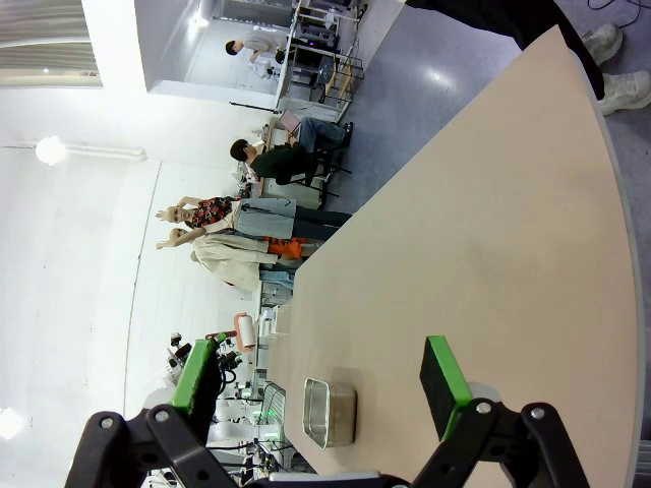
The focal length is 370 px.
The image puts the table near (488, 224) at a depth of 1.2 feet.
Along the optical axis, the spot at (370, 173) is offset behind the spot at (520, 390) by 9.1 feet.
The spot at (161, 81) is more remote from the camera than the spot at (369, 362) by 11.4 feet.
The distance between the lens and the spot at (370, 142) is 10.3 feet.
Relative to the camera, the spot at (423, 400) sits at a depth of 1.4 feet.
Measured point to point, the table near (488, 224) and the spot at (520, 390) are 0.6 feet apart.
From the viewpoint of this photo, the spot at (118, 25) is 9.5 feet away.
